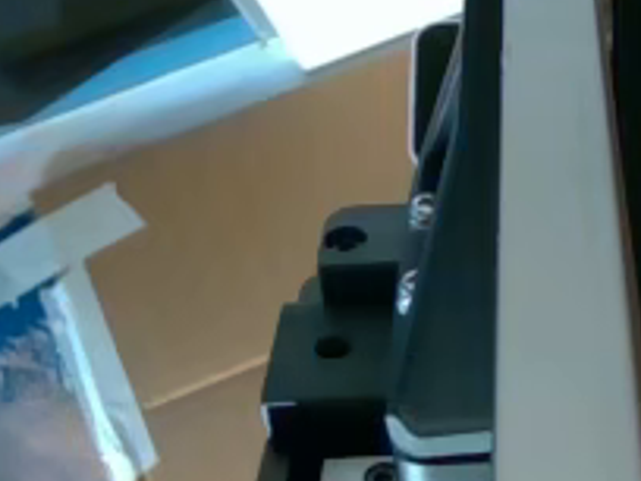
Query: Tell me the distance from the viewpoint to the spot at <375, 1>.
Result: about 0.823 m
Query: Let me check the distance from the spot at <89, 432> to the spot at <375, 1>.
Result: about 0.405 m
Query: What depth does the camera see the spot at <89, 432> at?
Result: about 0.853 m
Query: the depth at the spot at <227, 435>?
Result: about 0.832 m
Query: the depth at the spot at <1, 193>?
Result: about 0.894 m
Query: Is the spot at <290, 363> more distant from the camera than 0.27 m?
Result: no
